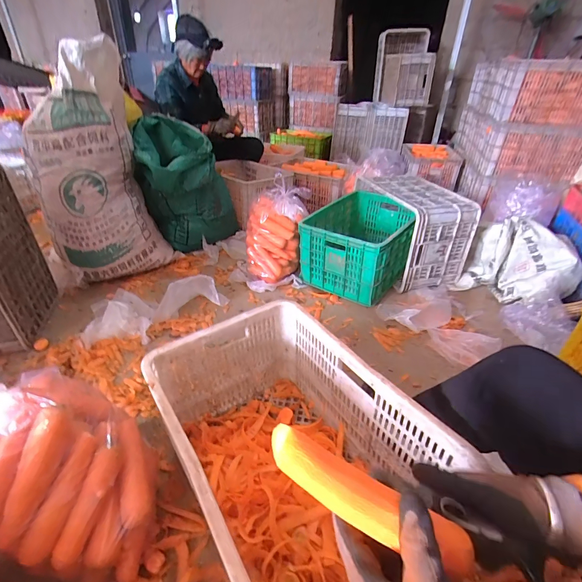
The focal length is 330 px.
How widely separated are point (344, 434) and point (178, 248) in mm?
1139

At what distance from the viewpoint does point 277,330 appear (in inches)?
32.10

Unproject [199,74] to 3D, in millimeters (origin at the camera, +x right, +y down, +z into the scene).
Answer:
(-488, -1147, 1765)

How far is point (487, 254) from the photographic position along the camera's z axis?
129.7cm

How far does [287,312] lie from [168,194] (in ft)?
2.90

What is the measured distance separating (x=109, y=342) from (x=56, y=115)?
735 mm

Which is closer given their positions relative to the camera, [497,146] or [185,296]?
[185,296]

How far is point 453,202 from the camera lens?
4.056ft

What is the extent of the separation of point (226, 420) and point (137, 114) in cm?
143.7

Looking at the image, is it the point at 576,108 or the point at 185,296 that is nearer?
the point at 185,296

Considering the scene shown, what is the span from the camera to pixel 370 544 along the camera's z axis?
0.26 metres

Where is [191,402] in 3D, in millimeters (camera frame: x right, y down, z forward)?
(-228, 255, 761)

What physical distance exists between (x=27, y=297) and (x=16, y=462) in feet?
2.39

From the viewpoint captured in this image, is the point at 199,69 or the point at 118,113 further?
the point at 199,69

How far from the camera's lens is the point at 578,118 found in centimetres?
155.3

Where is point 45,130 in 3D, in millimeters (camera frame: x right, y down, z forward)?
(-792, -519, 1074)

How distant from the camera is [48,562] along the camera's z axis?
1.649 ft

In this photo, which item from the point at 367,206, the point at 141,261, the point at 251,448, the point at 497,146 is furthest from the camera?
the point at 497,146

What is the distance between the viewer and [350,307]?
4.059 ft

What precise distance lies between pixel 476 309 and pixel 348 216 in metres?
0.67

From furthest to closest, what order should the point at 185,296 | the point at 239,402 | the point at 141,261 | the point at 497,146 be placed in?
the point at 497,146 > the point at 141,261 > the point at 185,296 > the point at 239,402

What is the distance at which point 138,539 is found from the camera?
578mm

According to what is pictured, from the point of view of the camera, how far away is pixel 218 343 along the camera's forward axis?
73.7cm
